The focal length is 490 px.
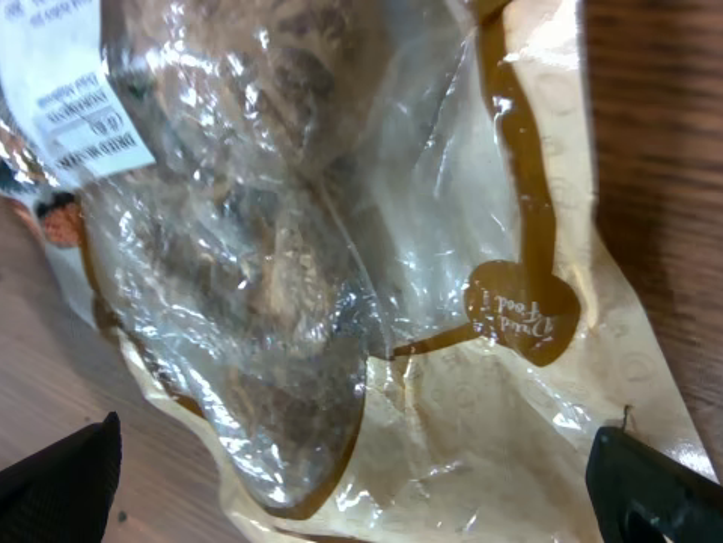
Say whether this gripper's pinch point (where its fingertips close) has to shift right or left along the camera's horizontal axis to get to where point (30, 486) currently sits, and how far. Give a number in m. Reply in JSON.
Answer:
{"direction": "left", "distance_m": 0.046}

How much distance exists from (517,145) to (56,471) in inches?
3.64

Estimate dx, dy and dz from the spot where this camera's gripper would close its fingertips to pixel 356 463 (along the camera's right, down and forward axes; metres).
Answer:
(0.000, 0.012, 0.023)

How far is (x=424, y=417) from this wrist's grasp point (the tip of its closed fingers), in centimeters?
2.2

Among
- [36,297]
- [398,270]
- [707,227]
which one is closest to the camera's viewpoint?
[707,227]

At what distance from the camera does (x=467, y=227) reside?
0.10m

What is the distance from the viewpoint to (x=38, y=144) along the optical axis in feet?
0.35

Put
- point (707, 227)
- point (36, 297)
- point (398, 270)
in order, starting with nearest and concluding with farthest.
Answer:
point (707, 227), point (398, 270), point (36, 297)

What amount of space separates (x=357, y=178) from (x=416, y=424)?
2.24 inches

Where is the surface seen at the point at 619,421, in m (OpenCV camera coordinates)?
(0.051, 0.030, 0.096)

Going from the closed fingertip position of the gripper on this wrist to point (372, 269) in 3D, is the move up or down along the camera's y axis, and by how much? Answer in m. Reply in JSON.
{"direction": "up", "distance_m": 0.035}

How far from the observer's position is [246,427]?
11.8 cm

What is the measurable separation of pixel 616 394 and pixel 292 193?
0.07m

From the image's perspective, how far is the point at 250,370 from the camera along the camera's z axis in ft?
0.38

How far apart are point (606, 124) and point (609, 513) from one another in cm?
6.9

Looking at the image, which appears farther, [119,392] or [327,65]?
[119,392]

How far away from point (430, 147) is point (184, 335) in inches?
2.78

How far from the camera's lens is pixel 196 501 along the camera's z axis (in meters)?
0.21

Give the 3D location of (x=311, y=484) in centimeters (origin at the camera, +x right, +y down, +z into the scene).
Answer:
(-1.3, 5.3, 12.1)

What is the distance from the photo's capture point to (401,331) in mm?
107

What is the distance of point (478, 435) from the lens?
0.11m

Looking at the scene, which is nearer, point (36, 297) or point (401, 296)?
point (401, 296)

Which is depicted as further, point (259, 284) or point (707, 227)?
point (259, 284)

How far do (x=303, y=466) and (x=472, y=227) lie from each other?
0.07m

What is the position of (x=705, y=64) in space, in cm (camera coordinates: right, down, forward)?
(5.3, -3.2, 7.5)

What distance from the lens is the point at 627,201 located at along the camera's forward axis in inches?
3.43

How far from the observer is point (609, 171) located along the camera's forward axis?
8.6 centimetres
